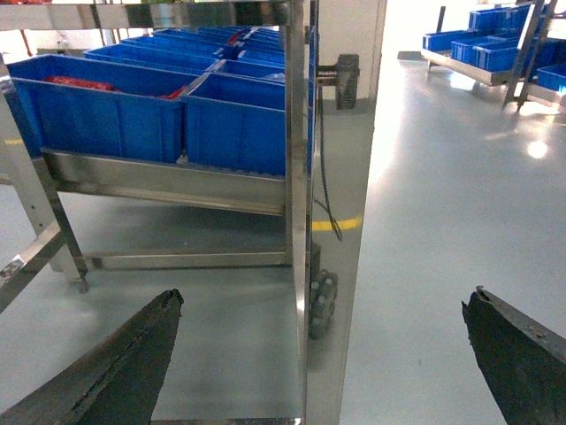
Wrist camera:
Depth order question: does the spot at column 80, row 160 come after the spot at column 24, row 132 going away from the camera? yes
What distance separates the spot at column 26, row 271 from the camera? 729 millimetres
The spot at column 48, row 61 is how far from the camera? 1056 millimetres
